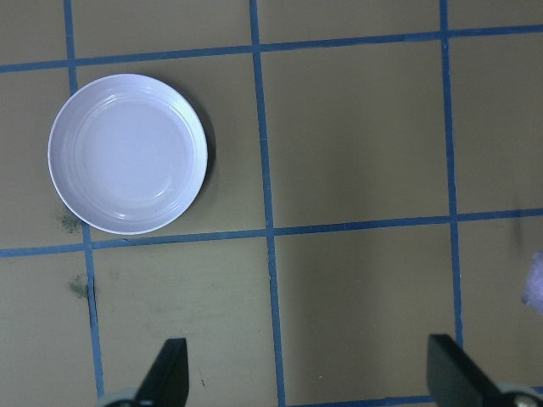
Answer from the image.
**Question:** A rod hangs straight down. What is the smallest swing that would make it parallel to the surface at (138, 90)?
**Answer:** 57°.

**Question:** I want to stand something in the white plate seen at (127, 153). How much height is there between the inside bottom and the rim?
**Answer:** 2.1 centimeters.

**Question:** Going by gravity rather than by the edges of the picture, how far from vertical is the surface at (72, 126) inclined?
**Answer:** 54°.

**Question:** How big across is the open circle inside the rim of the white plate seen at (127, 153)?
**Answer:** 18.8 centimeters.

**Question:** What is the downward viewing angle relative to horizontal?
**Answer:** 88°.

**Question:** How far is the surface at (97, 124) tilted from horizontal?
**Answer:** 11°.

